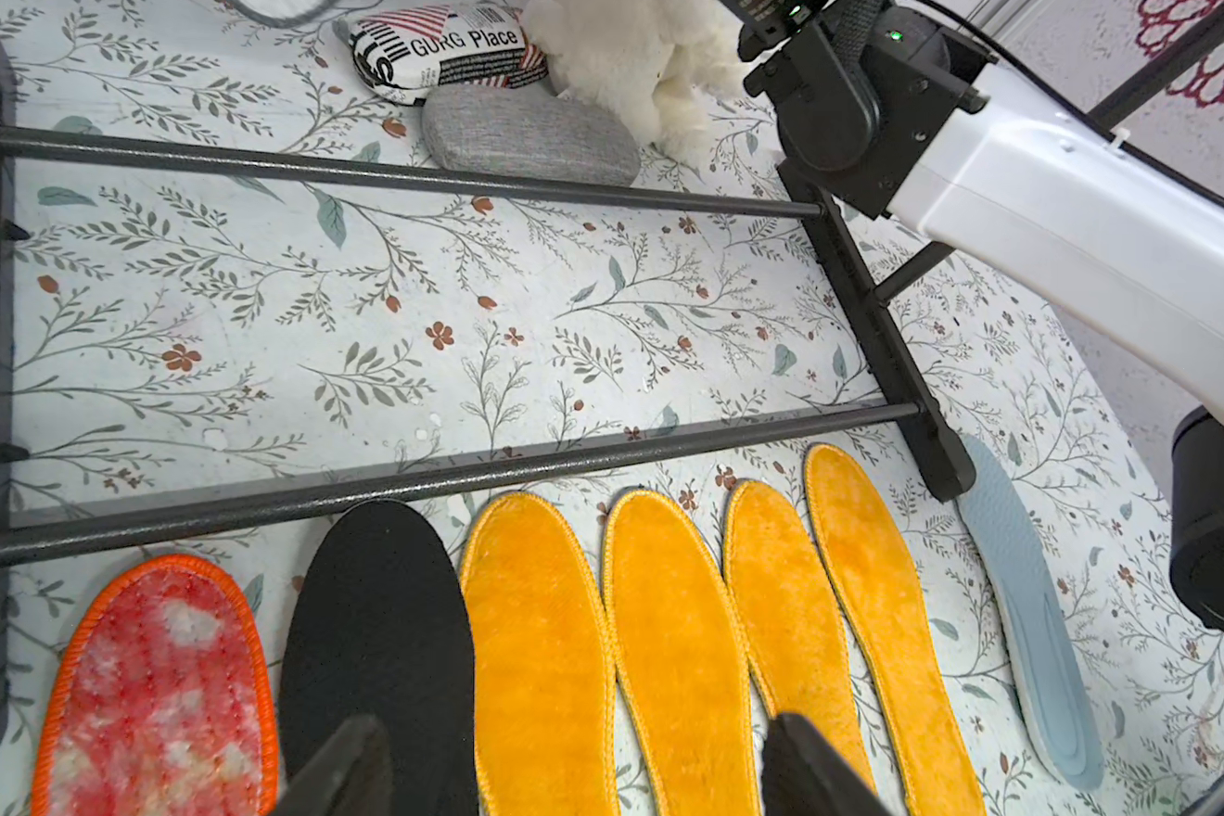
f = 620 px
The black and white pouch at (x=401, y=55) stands 0.030 metres high.
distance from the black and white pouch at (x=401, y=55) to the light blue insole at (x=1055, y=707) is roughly 0.607 metres
